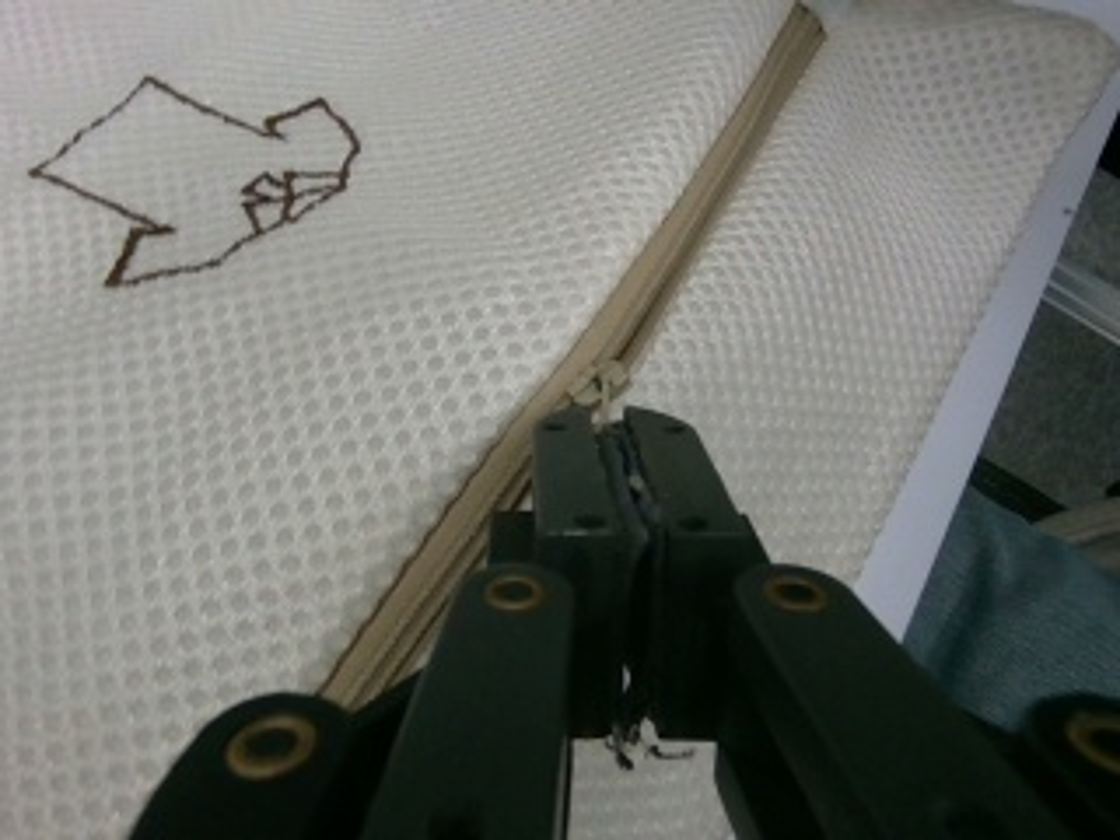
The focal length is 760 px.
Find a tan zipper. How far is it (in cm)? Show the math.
Position in the image: (589, 376)
Edge pixels: (568, 355), (617, 389)
Span in the image = sqrt((617 - 568)^2 + (389 - 355)^2) = 60 px
Physical span ≈ 1.1 cm
Distance from the camera = focal length * physical span / span in the image = 760 * 1.1 / 60 = 13.9 cm
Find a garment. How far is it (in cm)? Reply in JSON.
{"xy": [1034, 628], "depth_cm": 23.6}
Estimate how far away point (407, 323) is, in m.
0.14
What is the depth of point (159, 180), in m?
0.18
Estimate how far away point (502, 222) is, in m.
0.16
